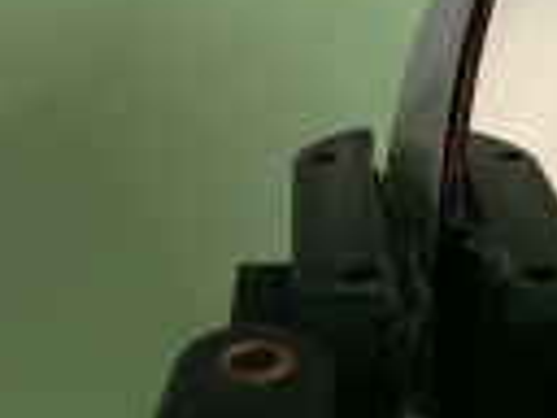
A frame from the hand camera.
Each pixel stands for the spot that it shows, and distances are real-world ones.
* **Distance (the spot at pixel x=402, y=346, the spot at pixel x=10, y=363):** 0.17 meters
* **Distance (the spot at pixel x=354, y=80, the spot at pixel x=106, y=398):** 0.14 meters
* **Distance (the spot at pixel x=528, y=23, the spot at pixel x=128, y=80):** 0.13 meters
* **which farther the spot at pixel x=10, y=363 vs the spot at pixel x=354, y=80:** the spot at pixel x=354, y=80
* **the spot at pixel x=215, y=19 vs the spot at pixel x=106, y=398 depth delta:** 0.05 meters
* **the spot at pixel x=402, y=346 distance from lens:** 0.08 meters
